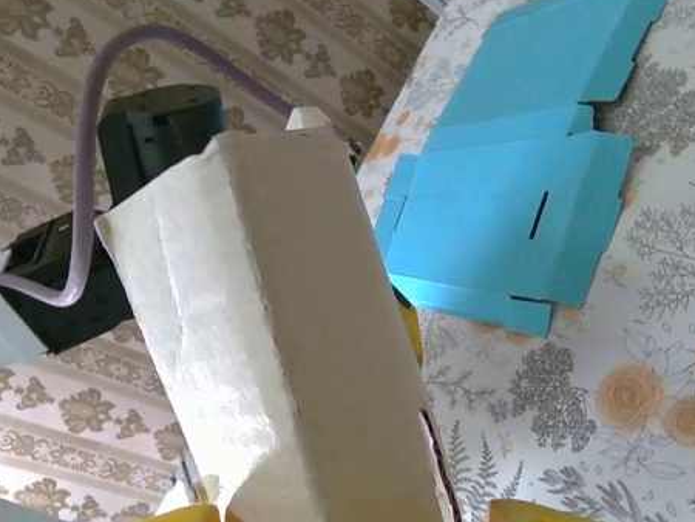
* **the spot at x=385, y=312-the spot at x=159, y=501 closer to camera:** the spot at x=385, y=312
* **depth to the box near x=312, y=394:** 3.2 inches
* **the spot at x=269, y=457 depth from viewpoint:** 3.3 inches
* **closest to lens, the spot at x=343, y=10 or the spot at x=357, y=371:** the spot at x=357, y=371
